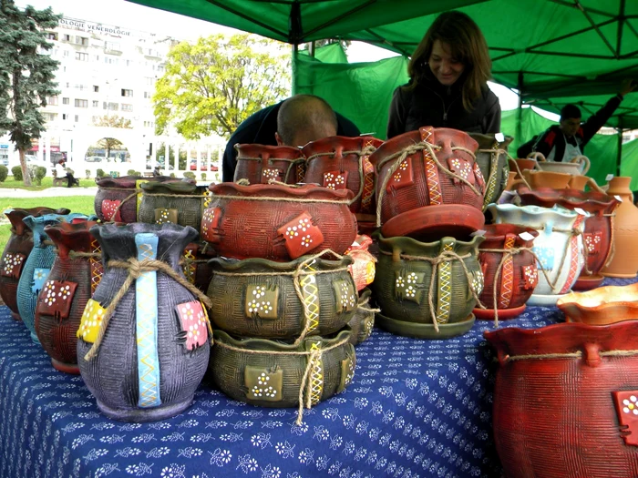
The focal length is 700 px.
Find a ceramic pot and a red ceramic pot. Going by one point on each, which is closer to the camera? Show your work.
Ceramic pot: at (143, 327), depth ~ 94.2 cm
Red ceramic pot: at (278, 221), depth ~ 106.7 cm
Compare the depths: 94.2 < 106.7
Closer: ceramic pot
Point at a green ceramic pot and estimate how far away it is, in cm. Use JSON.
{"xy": [278, 296], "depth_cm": 103.3}
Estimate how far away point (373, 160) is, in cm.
141.5
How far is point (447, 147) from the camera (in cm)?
135.4
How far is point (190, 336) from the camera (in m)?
0.974
